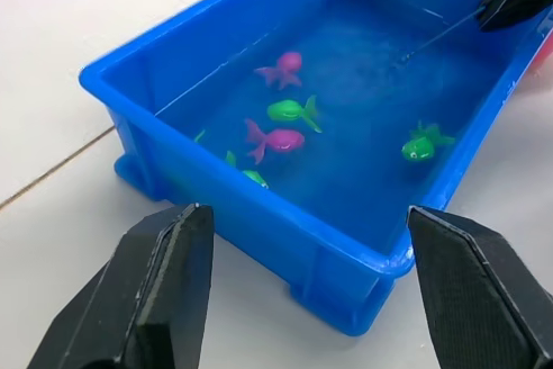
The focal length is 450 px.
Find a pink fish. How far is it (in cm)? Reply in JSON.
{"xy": [282, 141], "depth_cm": 29.2}
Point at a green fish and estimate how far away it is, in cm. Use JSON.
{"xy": [284, 110], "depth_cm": 30.7}
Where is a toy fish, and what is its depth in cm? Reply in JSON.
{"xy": [419, 149], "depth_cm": 29.6}
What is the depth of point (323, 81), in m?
0.340
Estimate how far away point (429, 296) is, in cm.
8.8
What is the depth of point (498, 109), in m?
0.239
